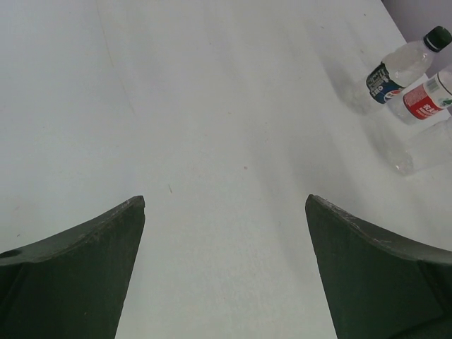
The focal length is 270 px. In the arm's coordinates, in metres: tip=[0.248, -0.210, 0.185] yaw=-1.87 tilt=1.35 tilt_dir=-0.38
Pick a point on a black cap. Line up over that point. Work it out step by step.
Black cap: at (438, 38)
Going straight down, the gripper lands at: (175, 250)
Error right in the picture: about 0.313 m
Error up in the picture: about 0.268 m
Picture right, in the arm's axes = (cos(yaw), sin(yaw)) = (cos(-1.87), sin(-1.87)) = (-0.295, -0.956)
Picture up, in the arm's axes = (-sin(yaw), cos(yaw)) = (0.956, -0.295)
Move = error right * picture right + error up * picture up = 0.313 * (-0.295, -0.956) + 0.268 * (0.956, -0.295) = (0.164, -0.378) m
Goal = tip + move = (0.248, -0.210) + (0.164, -0.378) = (0.412, -0.588) m
Distance to move = sqrt(0.164^2 + (-0.378)^2) = 0.412 m
Lined up already (within 0.02 m)? 0.412 >= 0.02, so no
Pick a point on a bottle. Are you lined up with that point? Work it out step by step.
Bottle: at (405, 65)
Going straight down, the gripper lands at: (175, 250)
Error right in the picture: about 0.303 m
Error up in the picture: about 0.260 m
Picture right, in the arm's axes = (cos(yaw), sin(yaw)) = (cos(-1.87), sin(-1.87)) = (-0.295, -0.956)
Picture up, in the arm's axes = (-sin(yaw), cos(yaw)) = (0.956, -0.295)
Move = error right * picture right + error up * picture up = 0.303 * (-0.295, -0.956) + 0.260 * (0.956, -0.295) = (0.159, -0.366) m
Goal = tip + move = (0.248, -0.210) + (0.159, -0.366) = (0.407, -0.576) m
Distance to move = sqrt(0.159^2 + (-0.366)^2) = 0.399 m
Lined up (within 0.02 m)? 0.399 >= 0.02, so no
